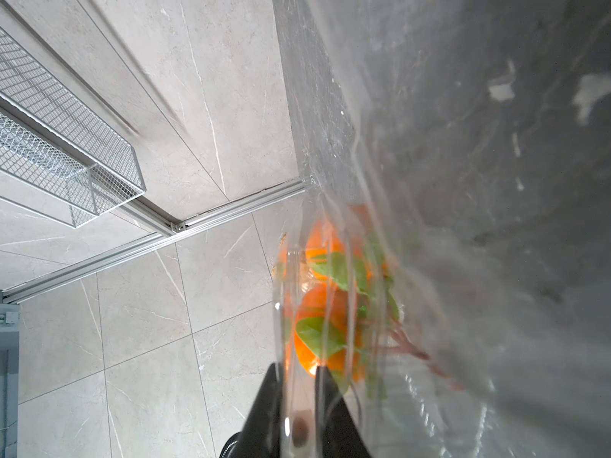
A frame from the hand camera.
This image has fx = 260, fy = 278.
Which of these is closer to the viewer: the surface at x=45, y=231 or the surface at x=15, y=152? That would be the surface at x=15, y=152.
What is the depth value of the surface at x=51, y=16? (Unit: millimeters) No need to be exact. 287 mm, roughly.
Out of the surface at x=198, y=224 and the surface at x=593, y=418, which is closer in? The surface at x=593, y=418, by the look of it.
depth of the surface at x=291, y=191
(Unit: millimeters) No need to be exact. Close to 772 mm.
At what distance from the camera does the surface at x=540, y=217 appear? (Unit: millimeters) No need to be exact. About 85 mm from the camera.
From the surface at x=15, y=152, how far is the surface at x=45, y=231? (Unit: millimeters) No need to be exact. The distance is about 306 mm.
